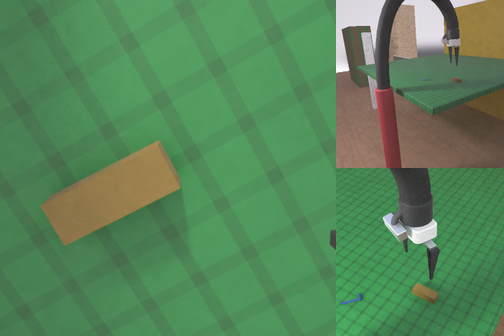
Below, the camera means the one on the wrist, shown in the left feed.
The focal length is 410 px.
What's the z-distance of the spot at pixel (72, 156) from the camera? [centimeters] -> I'd say 21.8 cm.
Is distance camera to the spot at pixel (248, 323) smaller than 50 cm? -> yes
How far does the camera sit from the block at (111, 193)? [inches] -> The camera is 7.9 in from the block at (111, 193).
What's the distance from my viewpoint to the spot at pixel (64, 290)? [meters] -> Approximately 0.234 m.
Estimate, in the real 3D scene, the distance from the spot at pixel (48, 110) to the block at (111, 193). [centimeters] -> Straight line: 5.5 cm.
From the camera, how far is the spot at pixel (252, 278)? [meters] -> Close to 0.231 m.
